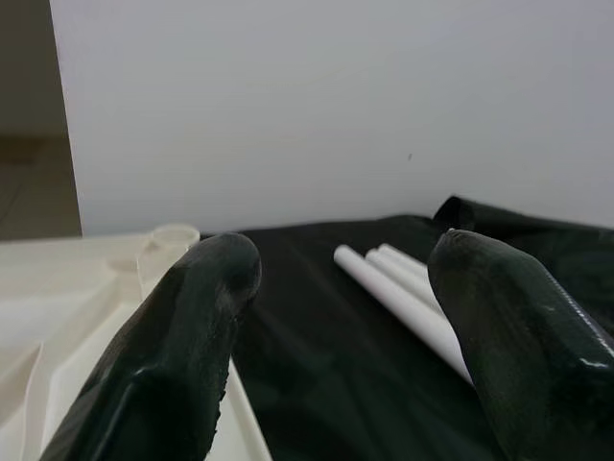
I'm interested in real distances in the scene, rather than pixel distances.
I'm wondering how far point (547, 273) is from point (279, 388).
26.6 centimeters
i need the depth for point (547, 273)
7.1 centimeters
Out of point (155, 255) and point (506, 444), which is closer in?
point (506, 444)
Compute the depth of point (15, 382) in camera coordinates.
25.2 centimeters
